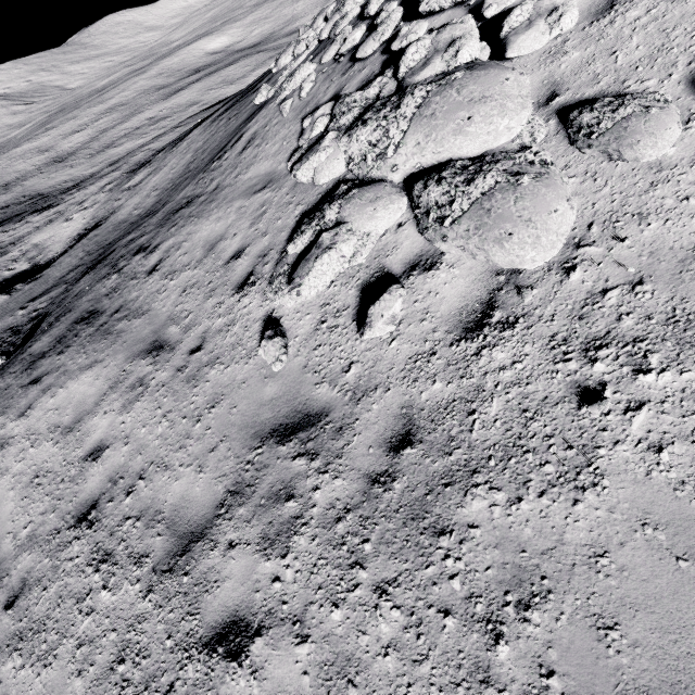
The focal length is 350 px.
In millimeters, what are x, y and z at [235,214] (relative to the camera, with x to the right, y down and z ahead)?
(-2495, -2953, 7715)

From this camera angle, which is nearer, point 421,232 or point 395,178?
point 421,232

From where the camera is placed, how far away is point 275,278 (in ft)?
17.9

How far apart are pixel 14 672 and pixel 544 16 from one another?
1017 centimetres

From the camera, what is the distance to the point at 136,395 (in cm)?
605

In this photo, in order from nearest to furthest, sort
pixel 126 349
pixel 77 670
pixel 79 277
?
pixel 77 670
pixel 126 349
pixel 79 277

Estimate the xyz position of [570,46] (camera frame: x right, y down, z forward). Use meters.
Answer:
(2.69, -3.64, 4.20)

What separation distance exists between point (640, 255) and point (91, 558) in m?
6.88

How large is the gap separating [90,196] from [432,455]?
95.8ft

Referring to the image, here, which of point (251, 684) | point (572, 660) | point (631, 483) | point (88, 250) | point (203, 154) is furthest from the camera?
point (88, 250)

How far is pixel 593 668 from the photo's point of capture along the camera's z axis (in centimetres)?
201

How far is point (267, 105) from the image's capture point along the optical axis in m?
10.2

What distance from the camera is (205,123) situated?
18.0 m

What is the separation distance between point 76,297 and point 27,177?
93.3 meters

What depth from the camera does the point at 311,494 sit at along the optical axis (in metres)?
3.47

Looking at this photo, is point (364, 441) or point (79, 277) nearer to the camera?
point (364, 441)

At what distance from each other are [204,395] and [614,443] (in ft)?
15.8

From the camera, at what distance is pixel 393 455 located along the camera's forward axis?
326cm

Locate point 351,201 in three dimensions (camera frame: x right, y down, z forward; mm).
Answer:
(55, -2095, 4984)

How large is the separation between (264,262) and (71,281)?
1151 centimetres

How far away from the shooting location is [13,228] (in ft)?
104

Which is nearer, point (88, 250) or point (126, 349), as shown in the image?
point (126, 349)

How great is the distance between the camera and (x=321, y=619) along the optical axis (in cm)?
284
